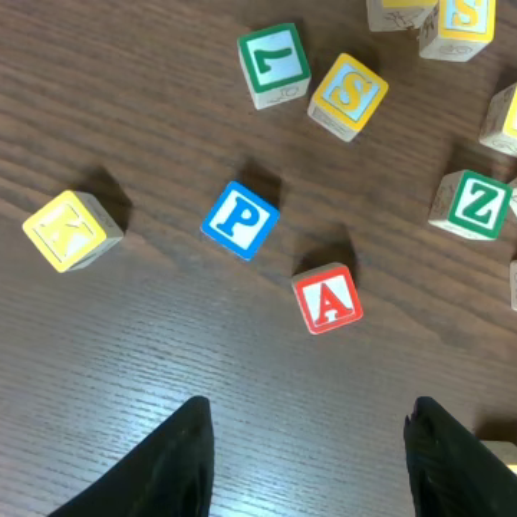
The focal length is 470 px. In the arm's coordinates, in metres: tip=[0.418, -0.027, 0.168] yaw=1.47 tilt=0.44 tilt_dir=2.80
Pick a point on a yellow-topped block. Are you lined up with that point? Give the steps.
Yellow-topped block: pixel (71, 229)
Spot straight below the gripper: (269, 308)
Offset right in the image ~ -0.099 m
Offset up in the image ~ 0.043 m
Image right, in the arm's axes = (cos(yaw), sin(yaw)) = (cos(1.47), sin(1.47)) = (0.101, 0.995)
Image up, in the arm's axes = (-sin(yaw), cos(yaw)) = (-0.995, 0.101)
Move = offset right * image right + offset up * image up = -0.099 * (0.101, 0.995) + 0.043 * (-0.995, 0.101) = (-0.053, -0.094) m
Target = tip + move = (0.418, -0.027) + (-0.053, -0.094) = (0.365, -0.121) m
Length of the move = sqrt((-0.053)**2 + (-0.094)**2) = 0.108 m
Lined up (within 0.02 m)? 0.108 >= 0.02, so no
